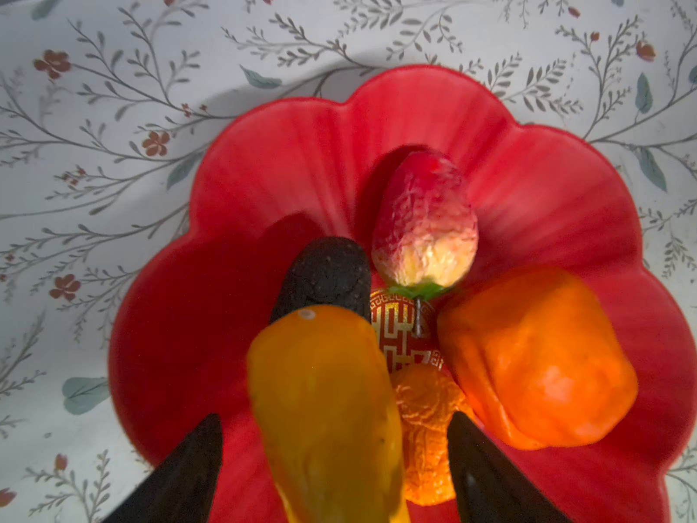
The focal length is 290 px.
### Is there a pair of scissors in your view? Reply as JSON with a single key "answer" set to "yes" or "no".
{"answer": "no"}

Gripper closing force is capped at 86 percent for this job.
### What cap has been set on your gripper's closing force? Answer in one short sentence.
The closing force is capped at 86 percent.

### For the spot at pixel (51, 300) and the yellow elongated fruit at (323, 408), how much farther from the camera is the first? Roughly is fine. Write numbers in words.
three inches

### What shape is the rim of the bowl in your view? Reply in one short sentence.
The rim is scalloped, like the petals of a flower.

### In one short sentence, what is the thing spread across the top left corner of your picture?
It is a white surface covering printed with leafy sprigs and small flowers.

### Let me know the depth of the red scalloped fruit bowl at (299, 149). Roughly is fine. Write numbers in words.
six inches

### Has the blocky orange fruit at (539, 358) got more than 3 inches of space between it and the camera? Return a boolean.
true

